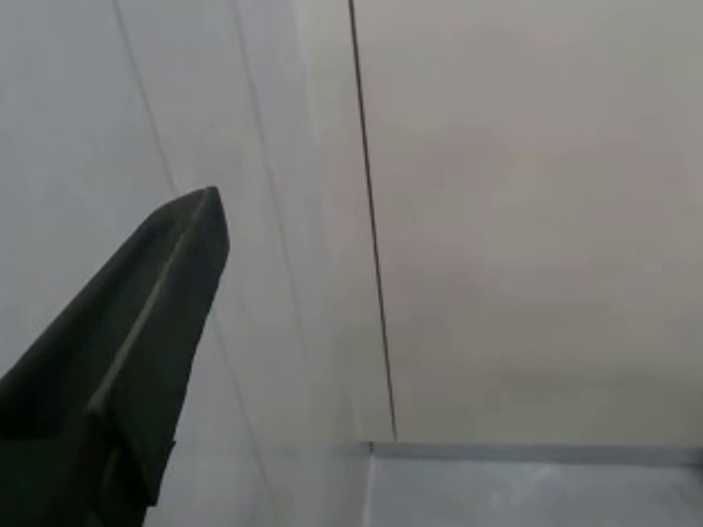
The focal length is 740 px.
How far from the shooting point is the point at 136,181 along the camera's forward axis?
236 millimetres

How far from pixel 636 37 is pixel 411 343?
1.017 ft

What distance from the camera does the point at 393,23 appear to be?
0.424 m

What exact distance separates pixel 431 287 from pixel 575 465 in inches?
11.91

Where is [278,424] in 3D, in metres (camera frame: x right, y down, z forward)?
(-0.038, 0.088, 0.414)

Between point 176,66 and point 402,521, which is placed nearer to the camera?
point 176,66

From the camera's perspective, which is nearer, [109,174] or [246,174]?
[109,174]

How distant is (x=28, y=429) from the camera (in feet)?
0.275

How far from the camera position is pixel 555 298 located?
1.844 feet

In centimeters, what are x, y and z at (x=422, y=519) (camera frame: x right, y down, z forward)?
(7.1, 24.6, 71.0)

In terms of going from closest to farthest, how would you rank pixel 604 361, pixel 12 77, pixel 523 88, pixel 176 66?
1. pixel 12 77
2. pixel 176 66
3. pixel 523 88
4. pixel 604 361

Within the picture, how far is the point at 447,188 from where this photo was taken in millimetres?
501

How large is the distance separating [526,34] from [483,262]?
7.26 inches

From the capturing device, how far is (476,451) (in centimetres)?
74.3

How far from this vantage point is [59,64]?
0.191 metres

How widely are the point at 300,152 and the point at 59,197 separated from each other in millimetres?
255

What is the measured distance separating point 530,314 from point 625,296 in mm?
75

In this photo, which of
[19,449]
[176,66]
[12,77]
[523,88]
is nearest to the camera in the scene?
[19,449]

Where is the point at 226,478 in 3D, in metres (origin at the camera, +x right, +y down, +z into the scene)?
(-0.052, 0.093, 0.329)

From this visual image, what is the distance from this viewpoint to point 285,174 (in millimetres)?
406

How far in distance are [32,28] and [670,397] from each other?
606 millimetres

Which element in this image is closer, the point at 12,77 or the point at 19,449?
the point at 19,449

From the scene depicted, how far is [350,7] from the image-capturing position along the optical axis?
1.377ft
